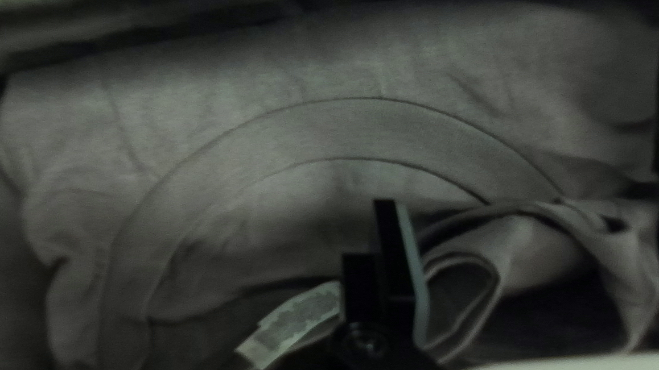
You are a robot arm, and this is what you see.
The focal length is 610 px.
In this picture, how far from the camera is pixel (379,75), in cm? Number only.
20.1
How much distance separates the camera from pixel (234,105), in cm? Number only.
19.6
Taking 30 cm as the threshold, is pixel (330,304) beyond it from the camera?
no
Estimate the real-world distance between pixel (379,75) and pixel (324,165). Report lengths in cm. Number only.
3.4
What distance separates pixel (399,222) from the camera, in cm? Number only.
12.9
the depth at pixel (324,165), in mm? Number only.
207
